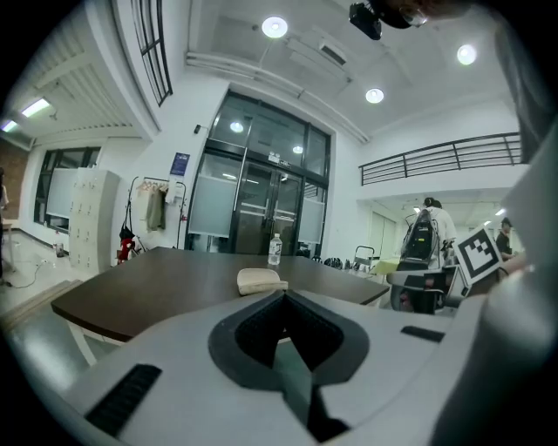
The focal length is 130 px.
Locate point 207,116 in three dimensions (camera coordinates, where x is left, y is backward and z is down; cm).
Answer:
(163.2, -219.4, -237.9)

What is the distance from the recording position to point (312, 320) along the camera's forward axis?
0.226 ft

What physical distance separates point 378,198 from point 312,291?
4269 millimetres

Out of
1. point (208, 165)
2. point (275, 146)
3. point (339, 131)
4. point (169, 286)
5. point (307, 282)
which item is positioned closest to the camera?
point (169, 286)

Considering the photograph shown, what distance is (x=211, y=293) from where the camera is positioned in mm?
365

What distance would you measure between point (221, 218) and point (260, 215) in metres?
0.89

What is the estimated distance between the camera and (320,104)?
299.5 centimetres

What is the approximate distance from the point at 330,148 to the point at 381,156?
1721mm

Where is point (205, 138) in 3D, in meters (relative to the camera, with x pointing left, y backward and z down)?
(1.632, -2.313, -1.854)

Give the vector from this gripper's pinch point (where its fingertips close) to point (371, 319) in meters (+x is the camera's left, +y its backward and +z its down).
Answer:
(-0.039, 0.059, -0.004)

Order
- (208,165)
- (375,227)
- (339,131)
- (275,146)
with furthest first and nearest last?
(375,227) > (339,131) > (275,146) > (208,165)

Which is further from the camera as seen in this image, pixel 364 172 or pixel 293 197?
pixel 364 172

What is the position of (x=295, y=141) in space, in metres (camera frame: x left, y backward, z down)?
(-0.408, -3.471, -2.411)

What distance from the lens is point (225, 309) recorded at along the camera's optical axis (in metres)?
0.07

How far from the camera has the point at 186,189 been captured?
2132mm

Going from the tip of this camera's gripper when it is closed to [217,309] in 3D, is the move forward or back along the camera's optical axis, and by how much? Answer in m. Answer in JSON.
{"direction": "back", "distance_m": 0.042}

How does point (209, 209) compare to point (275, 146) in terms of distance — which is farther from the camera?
point (275, 146)

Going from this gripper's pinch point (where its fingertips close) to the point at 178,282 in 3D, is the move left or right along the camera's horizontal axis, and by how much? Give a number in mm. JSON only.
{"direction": "left", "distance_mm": 365}

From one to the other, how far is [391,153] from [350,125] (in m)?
1.61

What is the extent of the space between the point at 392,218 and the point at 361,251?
3055mm

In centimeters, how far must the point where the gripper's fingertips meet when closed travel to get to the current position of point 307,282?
54.1

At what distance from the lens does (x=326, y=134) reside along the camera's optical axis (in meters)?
3.90

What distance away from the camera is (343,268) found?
343.2cm

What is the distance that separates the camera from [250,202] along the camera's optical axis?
2952 millimetres

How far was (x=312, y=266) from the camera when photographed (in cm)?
91.9

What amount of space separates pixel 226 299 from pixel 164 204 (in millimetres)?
2460

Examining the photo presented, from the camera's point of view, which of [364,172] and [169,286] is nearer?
[169,286]
